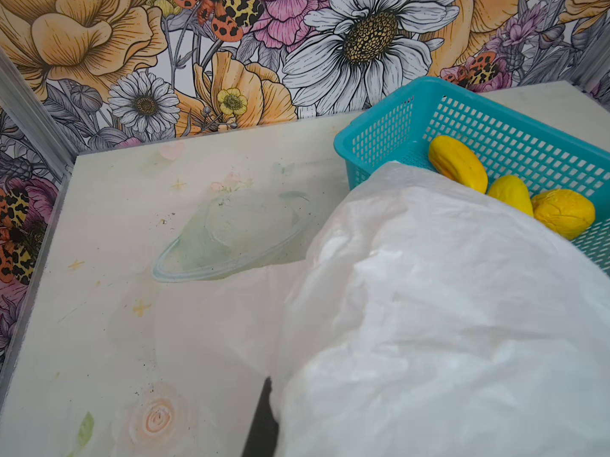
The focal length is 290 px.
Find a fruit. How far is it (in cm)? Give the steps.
Position in the image: (452, 158)
Endpoints: (429, 148), (486, 174)
Span in pixels = √((486 − 429)² + (174 − 148)²) = 63 px
Real span ≈ 9.9 cm
Distance from the camera = focal length × real span / span in pixels = 290 × 9.9 / 63 = 45.6 cm
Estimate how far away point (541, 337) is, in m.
0.064
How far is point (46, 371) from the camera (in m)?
0.359
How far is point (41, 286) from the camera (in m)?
0.423
